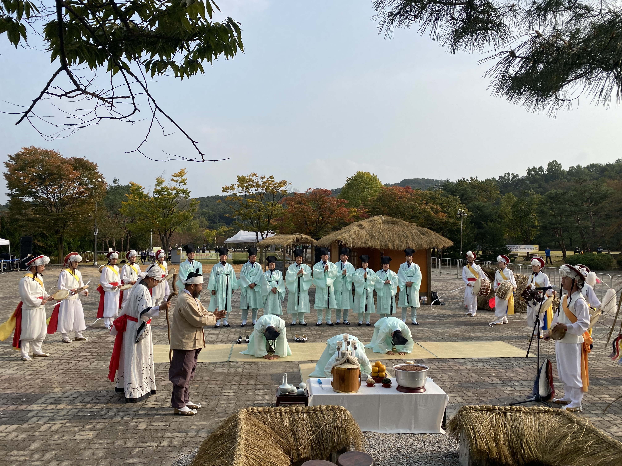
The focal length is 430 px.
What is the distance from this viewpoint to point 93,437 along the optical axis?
4.78 m

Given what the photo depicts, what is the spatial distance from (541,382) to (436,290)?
13889mm

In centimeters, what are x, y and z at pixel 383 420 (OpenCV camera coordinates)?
(84, 219, 497)

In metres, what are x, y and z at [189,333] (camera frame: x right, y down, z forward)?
(-1.57, 1.30, 5.48)

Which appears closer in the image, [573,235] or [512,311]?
[512,311]

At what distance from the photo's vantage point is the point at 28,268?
328 inches

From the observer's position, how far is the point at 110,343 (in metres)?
9.40

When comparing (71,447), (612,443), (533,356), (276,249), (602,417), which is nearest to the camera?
(612,443)

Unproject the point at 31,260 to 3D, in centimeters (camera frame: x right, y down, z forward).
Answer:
(-540, 53, 823)

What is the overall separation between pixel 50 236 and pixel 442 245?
3283 centimetres

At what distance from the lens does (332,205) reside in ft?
100

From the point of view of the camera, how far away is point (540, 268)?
35.6 ft

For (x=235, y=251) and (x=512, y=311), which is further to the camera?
(x=235, y=251)

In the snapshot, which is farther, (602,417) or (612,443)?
(602,417)

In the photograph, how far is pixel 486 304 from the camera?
47.8 feet

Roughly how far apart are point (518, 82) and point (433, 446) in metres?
4.52

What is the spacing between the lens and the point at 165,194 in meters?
33.1

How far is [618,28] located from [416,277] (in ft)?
27.0

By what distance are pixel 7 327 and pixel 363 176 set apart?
143 feet

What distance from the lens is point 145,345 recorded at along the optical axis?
6.00 meters

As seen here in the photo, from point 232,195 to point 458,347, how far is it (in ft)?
87.3

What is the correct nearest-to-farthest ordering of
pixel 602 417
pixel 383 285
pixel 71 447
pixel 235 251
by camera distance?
1. pixel 71 447
2. pixel 602 417
3. pixel 383 285
4. pixel 235 251

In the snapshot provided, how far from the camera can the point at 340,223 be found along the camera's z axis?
32.1 meters
